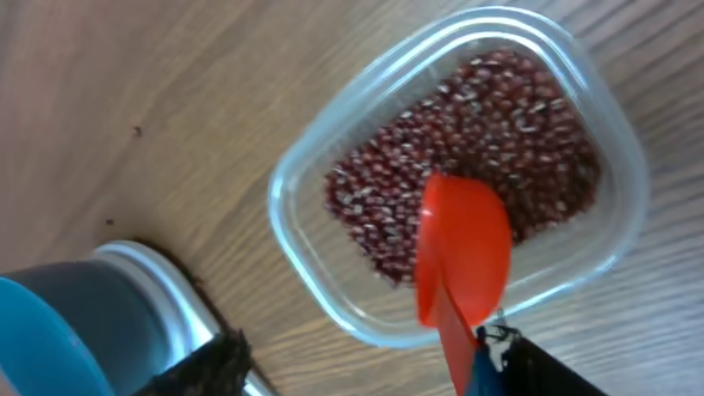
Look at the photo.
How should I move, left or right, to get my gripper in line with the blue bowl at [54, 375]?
Left
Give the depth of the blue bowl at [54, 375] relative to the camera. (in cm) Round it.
~36 cm
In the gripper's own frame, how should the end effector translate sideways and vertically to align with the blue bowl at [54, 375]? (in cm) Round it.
Left by 31 cm / down by 22 cm
